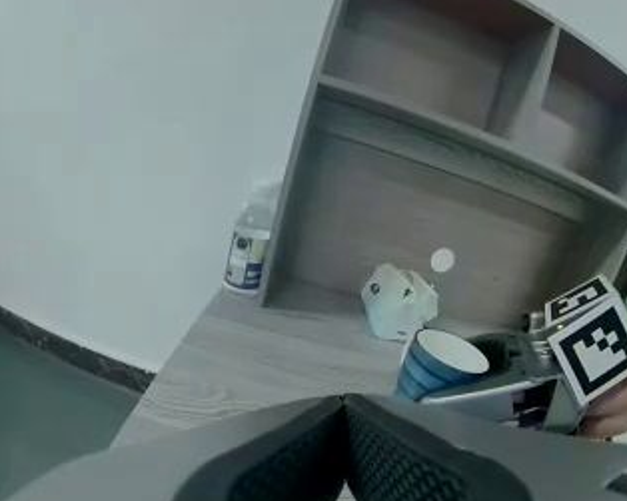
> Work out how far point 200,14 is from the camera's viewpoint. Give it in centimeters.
46 cm
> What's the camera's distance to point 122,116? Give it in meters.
0.53 m
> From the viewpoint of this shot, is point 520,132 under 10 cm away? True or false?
false
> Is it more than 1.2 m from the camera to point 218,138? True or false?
false
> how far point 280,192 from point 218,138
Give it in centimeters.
22 cm
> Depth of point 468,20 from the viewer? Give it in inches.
16 in
